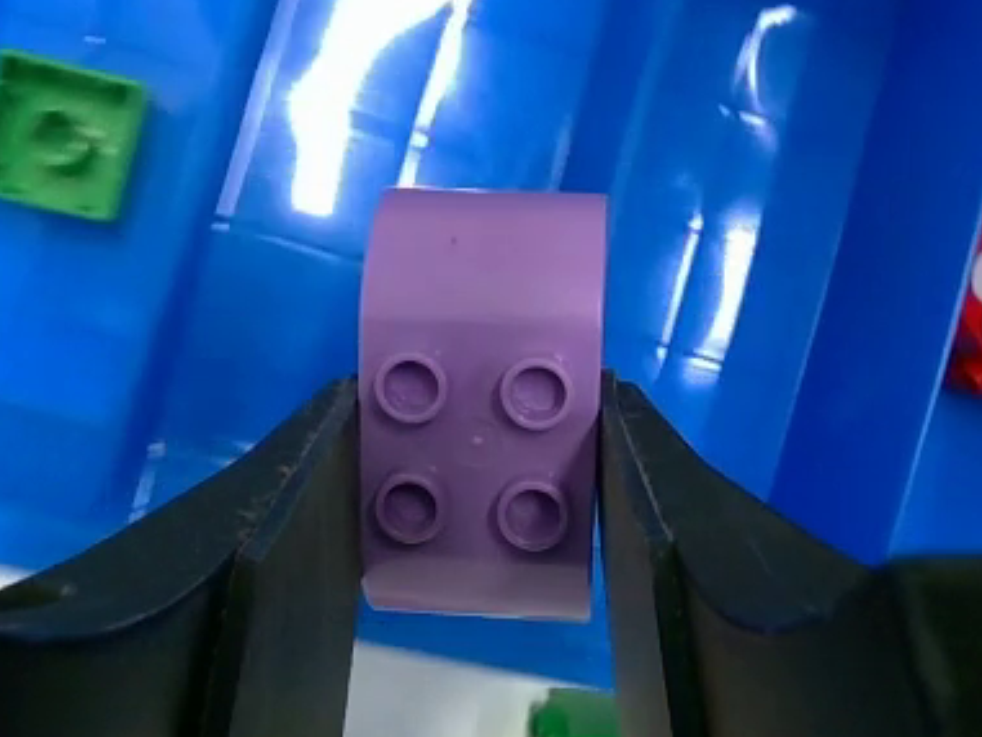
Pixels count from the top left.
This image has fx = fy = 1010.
Toward which side of the frame must the small green lego @ (57, 132) be moved to get to the purple lego @ (480, 346)? Say left or right. right
I'm curious, is the purple lego @ (480, 346) wider than 0.8 inches? Reply YES or NO. YES
In the image, should the small green lego @ (57, 132) move up or down to reach the purple lego @ (480, 346)? down
If someone dragged the purple lego @ (480, 346) to the small green lego @ (57, 132), would that drag bring the object closer to the camera or farther from it? farther
